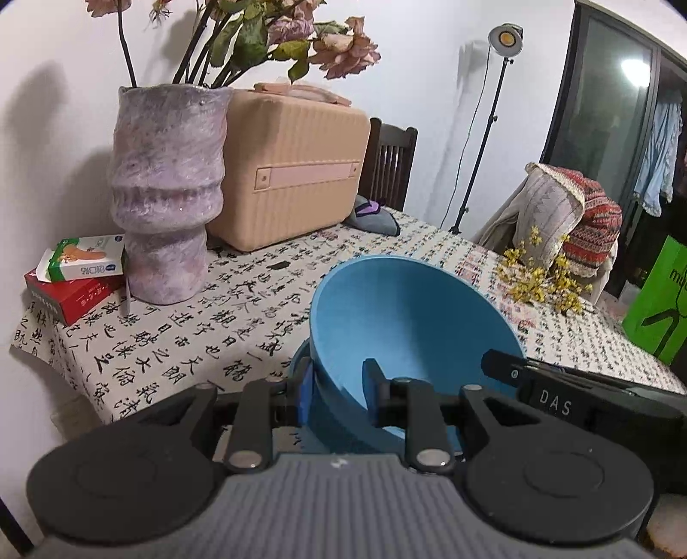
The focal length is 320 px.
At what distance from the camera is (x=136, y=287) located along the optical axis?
1.073 feet

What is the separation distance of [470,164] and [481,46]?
30.98 inches

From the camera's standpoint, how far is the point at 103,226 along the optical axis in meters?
0.369

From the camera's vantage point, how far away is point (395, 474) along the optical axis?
0.181ft

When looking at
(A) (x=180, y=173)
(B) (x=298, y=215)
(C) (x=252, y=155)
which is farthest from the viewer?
(B) (x=298, y=215)

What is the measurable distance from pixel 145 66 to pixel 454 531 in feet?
1.733

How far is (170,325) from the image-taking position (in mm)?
317

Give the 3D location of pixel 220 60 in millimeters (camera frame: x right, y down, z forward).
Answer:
(-120, -223, 244)

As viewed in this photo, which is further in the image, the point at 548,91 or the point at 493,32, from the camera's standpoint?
the point at 548,91

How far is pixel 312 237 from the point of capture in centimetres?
59.0

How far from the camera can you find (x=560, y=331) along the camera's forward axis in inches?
19.53

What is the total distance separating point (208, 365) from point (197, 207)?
0.159 metres

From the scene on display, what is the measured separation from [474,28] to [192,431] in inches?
86.36

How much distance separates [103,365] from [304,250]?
362 millimetres

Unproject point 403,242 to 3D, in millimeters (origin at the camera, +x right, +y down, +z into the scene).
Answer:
(131, -92, 670)

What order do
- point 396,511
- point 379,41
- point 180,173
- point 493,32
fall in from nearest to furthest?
point 396,511, point 180,173, point 379,41, point 493,32

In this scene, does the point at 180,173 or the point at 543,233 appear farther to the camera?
the point at 543,233

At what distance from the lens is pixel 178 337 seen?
1.006ft

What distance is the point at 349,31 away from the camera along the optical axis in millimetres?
266

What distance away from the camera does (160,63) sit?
323 millimetres

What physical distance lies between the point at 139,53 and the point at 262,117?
0.716 ft

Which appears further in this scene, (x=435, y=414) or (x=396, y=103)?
(x=396, y=103)

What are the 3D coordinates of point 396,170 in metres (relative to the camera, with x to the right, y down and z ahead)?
(0.216, -0.457, 1.206)
